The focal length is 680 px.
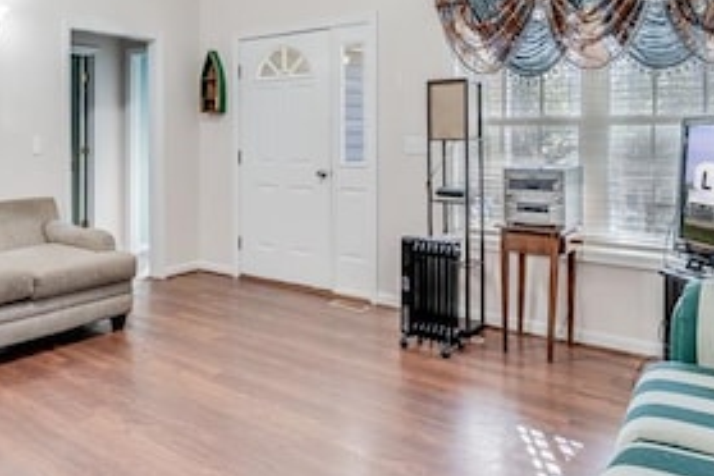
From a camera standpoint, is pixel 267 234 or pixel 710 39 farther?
pixel 267 234

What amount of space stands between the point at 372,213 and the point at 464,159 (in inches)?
33.8

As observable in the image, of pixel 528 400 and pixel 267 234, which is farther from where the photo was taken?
pixel 267 234

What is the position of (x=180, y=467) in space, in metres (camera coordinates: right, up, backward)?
(-0.70, -0.87, -2.72)

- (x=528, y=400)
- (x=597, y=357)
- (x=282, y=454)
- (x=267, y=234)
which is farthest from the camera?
(x=267, y=234)

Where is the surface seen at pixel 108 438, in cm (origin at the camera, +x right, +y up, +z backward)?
(-106, -83, -289)

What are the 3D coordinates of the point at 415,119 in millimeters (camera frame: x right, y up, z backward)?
(380, 853, -4886)

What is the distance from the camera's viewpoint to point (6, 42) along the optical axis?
4.28 m

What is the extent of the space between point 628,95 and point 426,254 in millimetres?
1478

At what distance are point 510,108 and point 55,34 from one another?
325 centimetres

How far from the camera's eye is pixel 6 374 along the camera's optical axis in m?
3.51

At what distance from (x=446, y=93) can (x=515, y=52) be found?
0.49 metres

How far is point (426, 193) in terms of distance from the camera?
4.95m

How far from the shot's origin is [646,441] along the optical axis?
2.05 m

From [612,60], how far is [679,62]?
32 centimetres

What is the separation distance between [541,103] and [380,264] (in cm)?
161

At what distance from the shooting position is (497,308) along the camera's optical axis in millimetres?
4884

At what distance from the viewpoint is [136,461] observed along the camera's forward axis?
8.95ft

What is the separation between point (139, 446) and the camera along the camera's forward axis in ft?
9.35

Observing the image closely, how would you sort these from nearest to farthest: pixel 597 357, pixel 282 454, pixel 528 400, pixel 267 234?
pixel 282 454
pixel 528 400
pixel 597 357
pixel 267 234

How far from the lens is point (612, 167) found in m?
4.40

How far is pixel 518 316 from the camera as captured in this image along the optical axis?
4658 millimetres
